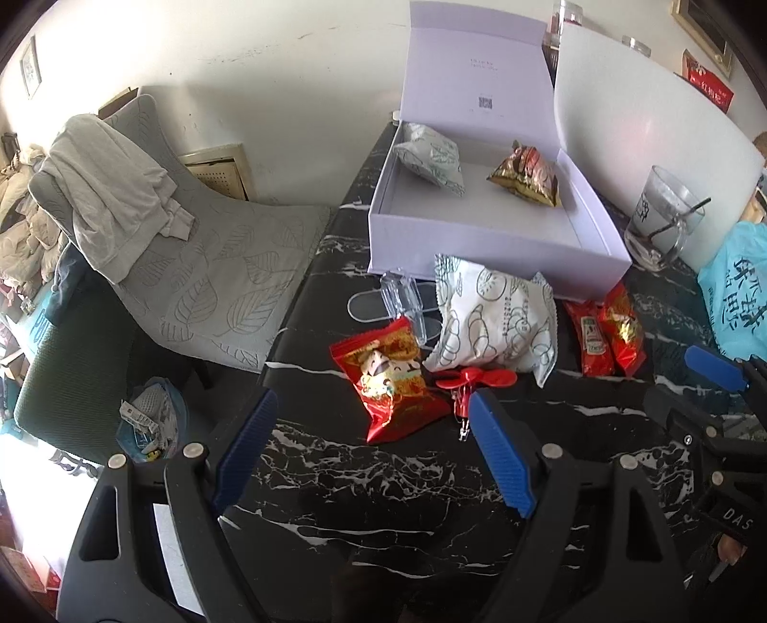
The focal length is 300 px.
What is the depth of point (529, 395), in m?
0.179
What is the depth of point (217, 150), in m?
0.696
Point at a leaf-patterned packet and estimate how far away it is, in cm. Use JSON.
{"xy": [430, 154], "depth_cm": 27.5}
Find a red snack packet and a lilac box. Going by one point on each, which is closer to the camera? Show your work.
Red snack packet: at (379, 360), depth ~ 16.7 cm
Lilac box: at (478, 81), depth ~ 30.4 cm
Compare the depths: 16.7 < 30.4
Answer: red snack packet
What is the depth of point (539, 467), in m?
0.065
